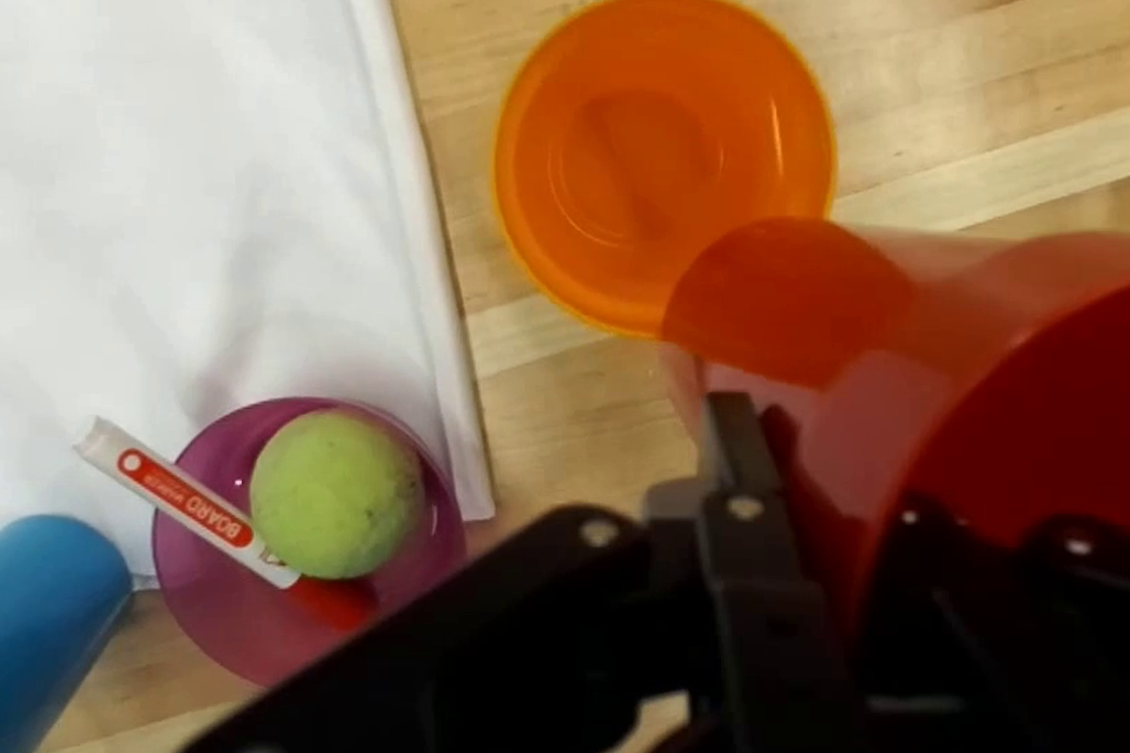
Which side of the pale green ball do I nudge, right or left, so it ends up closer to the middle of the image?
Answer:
left
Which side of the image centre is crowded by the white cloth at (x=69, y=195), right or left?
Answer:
left
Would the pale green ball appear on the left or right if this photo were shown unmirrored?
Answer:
left
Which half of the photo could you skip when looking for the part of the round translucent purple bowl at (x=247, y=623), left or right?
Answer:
right
